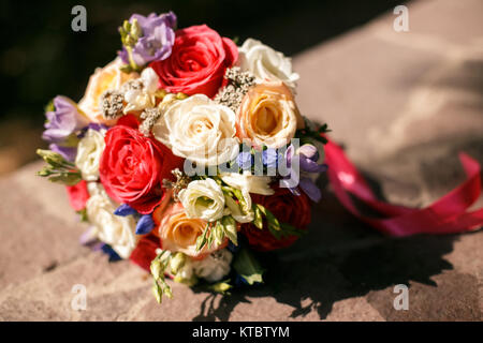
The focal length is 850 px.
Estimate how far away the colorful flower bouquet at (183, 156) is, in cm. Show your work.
Edge pixels: (89, 78), (297, 236)
Actual span ~ 17.7 cm
Apparent span = sqrt((297 - 89)**2 + (236 - 78)**2) = 261 px
Distance = focal length * actual span / apparent span = 850 * 17.7 / 261 = 57.6 cm
